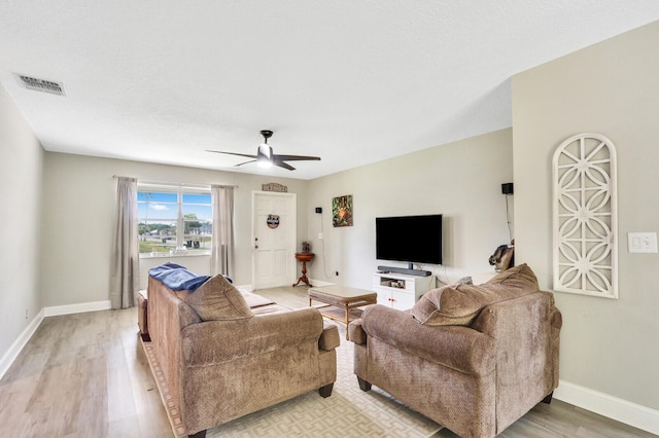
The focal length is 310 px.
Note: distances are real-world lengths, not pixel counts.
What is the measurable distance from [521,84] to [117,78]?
3.24m

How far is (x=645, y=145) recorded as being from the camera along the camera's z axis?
196 centimetres

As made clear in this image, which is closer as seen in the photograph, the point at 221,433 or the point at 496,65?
the point at 221,433

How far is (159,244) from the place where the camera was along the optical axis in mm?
5641

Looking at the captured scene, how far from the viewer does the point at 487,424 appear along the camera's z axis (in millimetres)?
1658

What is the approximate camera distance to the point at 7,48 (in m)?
2.11

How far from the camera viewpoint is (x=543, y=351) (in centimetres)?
209

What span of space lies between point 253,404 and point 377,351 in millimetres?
885

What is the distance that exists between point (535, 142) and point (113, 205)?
5848 millimetres

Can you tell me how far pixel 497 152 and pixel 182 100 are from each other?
3.61m

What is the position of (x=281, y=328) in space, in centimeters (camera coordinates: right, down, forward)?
(-31, 72, 206)

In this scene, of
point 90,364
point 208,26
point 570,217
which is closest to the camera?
point 208,26

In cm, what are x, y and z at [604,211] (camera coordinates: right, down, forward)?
(185, -5, 211)

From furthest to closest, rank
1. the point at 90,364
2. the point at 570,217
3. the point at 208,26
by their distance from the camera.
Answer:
the point at 90,364 > the point at 570,217 > the point at 208,26

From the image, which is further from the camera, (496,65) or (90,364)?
(90,364)

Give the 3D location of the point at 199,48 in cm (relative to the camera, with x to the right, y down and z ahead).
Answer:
(-88, -116, 212)

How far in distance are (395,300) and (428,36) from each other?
3.58 metres

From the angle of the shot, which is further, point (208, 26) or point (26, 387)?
point (26, 387)

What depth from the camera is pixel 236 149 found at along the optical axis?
15.3ft

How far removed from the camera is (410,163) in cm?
500

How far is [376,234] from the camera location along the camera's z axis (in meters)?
5.38

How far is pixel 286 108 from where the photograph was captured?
10.3ft

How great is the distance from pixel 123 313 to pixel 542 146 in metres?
5.74
